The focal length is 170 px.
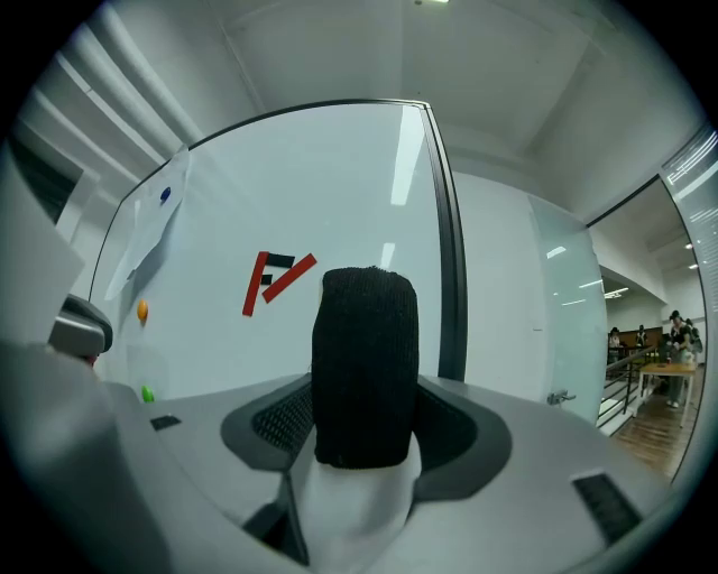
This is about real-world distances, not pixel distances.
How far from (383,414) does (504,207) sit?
1.496 metres

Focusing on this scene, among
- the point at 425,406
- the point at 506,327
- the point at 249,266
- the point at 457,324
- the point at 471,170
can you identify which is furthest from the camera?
the point at 471,170

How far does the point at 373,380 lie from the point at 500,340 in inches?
39.16

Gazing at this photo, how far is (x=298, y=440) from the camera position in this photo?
7.3 centimetres

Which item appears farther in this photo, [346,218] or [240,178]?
[240,178]

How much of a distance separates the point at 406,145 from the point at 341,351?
0.225 metres

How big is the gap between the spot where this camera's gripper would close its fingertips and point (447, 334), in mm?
71

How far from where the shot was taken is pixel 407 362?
8.9cm

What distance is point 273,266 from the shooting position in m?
0.133

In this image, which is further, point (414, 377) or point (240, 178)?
point (240, 178)

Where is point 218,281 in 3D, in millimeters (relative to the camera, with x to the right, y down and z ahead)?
(-137, -7, 134)

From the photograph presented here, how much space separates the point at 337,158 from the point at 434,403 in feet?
0.750

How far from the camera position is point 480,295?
2.620 feet

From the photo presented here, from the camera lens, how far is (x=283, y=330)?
4.73 inches

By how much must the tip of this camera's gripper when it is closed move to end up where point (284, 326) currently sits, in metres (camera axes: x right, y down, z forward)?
(-0.051, -0.024, 0.014)

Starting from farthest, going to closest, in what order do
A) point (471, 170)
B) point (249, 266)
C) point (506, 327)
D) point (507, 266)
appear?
1. point (471, 170)
2. point (507, 266)
3. point (506, 327)
4. point (249, 266)

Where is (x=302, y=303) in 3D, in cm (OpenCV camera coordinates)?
(-4.5, 1.1, 12.4)

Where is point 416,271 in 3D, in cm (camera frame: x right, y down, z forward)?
(4.2, -1.3, 12.4)

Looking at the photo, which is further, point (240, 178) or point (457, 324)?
point (240, 178)

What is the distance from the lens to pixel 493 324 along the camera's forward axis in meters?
0.752

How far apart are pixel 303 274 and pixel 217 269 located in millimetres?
98

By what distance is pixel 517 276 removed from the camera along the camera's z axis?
31.71 inches

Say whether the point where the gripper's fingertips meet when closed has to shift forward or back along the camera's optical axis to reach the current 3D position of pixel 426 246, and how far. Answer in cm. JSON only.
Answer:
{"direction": "forward", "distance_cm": 2.1}

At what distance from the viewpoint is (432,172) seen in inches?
5.78

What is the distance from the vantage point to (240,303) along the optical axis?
0.418 feet

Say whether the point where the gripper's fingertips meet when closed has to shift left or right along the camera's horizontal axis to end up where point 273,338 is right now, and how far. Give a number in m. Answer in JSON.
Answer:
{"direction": "left", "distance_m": 0.061}

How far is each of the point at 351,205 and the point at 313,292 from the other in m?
0.083
